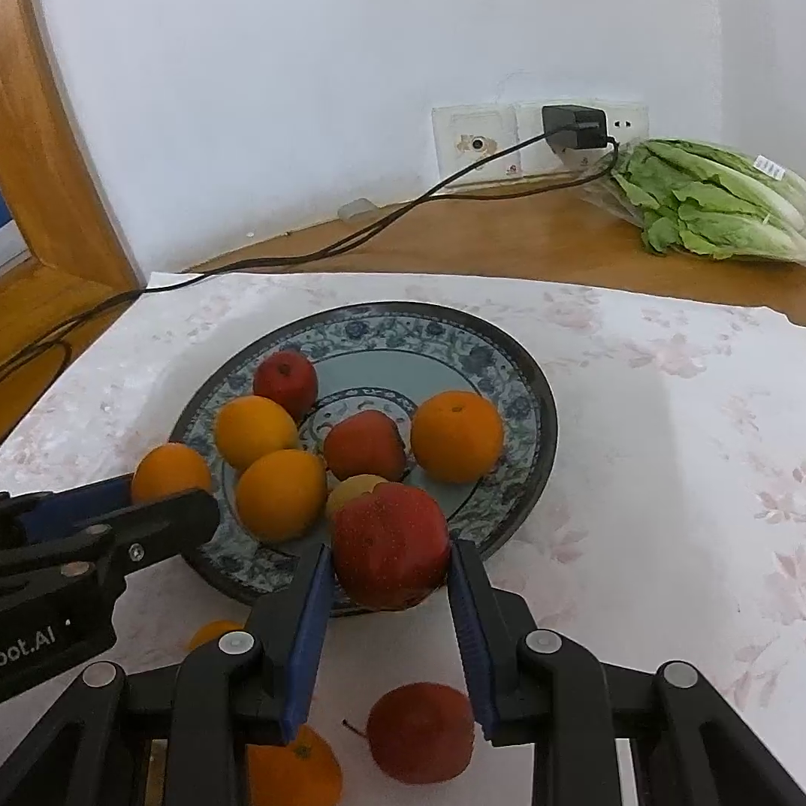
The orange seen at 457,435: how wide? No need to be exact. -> Around 3 cm
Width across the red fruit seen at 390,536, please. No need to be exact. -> Around 3 cm
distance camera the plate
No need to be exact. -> Around 24 cm
